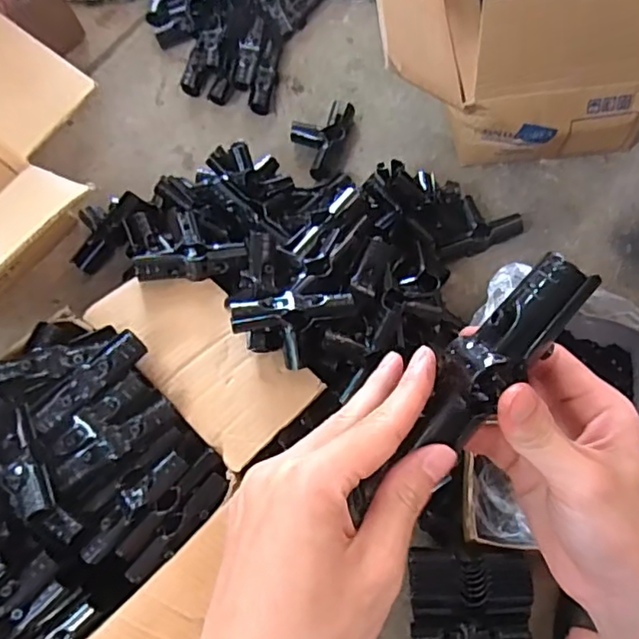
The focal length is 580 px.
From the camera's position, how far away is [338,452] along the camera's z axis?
9.13 inches

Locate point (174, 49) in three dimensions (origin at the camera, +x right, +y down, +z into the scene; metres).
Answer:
(-0.231, -0.449, 1.074)

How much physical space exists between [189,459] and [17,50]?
0.593 m

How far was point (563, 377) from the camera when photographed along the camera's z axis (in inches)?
10.81

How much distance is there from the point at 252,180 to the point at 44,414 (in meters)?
0.386

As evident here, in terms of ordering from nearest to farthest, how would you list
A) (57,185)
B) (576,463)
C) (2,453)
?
(576,463)
(2,453)
(57,185)

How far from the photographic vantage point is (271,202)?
84.6 cm

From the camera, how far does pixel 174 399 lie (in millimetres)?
659

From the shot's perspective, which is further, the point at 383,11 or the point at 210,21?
the point at 210,21

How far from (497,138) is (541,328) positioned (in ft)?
2.292

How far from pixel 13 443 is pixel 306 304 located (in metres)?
0.324

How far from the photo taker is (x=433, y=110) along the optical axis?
3.212 ft

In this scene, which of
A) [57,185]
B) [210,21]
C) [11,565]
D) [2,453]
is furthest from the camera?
[210,21]

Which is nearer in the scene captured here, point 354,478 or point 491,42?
point 354,478

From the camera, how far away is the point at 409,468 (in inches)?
9.76

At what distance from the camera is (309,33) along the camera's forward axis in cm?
107.3

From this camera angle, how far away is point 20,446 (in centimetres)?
62.3

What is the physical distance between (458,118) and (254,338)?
18.35 inches

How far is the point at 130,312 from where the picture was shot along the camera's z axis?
71.0cm

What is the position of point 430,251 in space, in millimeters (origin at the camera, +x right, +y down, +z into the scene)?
(168, -97, 846)

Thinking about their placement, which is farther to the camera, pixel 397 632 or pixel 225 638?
pixel 397 632

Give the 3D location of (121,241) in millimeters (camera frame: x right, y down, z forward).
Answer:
(-275, -106, 901)

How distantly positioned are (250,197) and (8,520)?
45.6 centimetres
